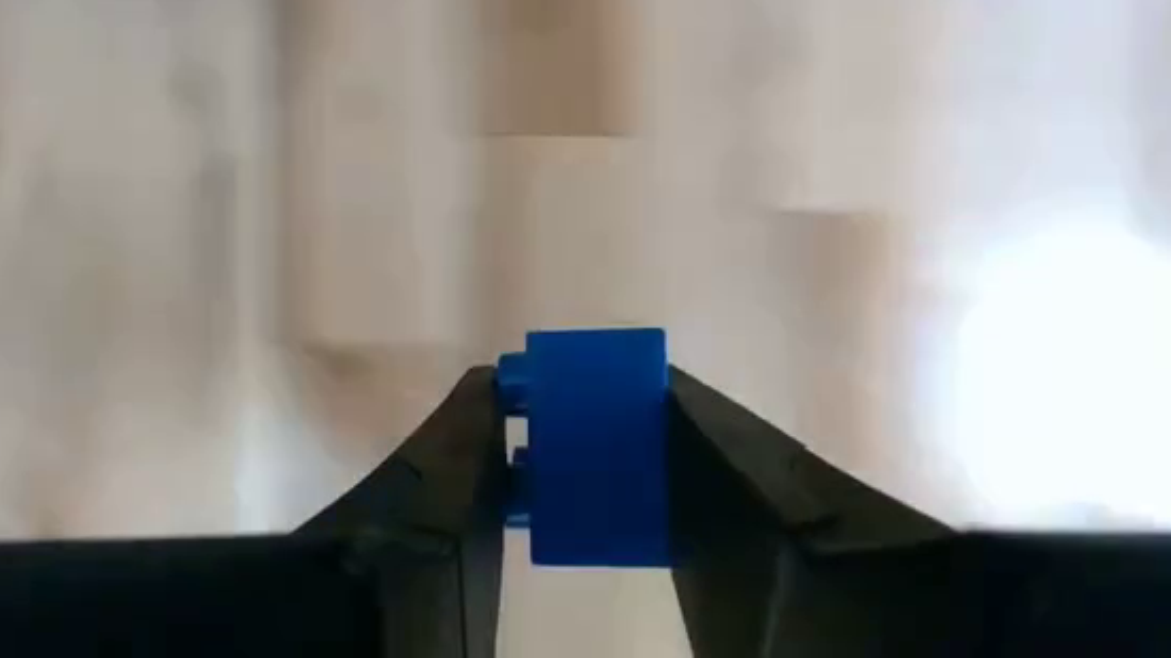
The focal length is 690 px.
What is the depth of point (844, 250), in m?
0.192
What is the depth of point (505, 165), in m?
0.171
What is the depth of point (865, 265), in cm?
19.4
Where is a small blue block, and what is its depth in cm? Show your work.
Pixel: (595, 369)
Endpoints: (596, 331), (598, 565)
Apparent span = sqrt((598 - 596)^2 + (565 - 331)^2) = 234 px
True span ≈ 3.0 cm
Depth = focal length * true span / apparent span = 690 * 3.0 / 234 = 8.8 cm
